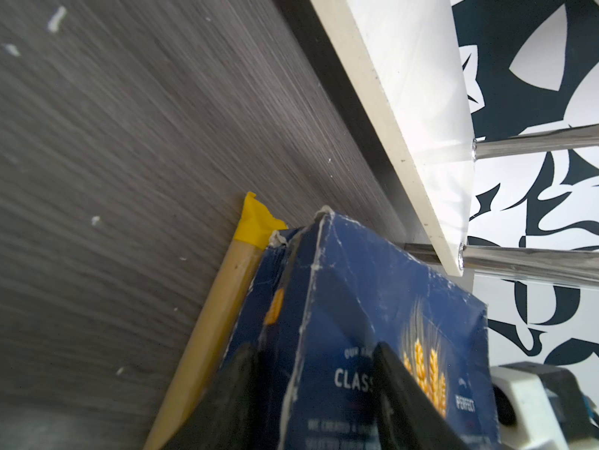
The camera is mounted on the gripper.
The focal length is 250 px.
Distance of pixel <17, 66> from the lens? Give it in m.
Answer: around 0.080 m
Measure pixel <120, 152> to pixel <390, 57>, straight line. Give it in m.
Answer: around 0.141 m
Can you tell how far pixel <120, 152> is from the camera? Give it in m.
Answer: around 0.100 m
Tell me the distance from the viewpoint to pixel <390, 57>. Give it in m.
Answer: around 0.138 m
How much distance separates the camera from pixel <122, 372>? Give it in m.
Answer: around 0.104 m
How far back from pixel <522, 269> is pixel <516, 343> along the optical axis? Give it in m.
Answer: around 0.416 m
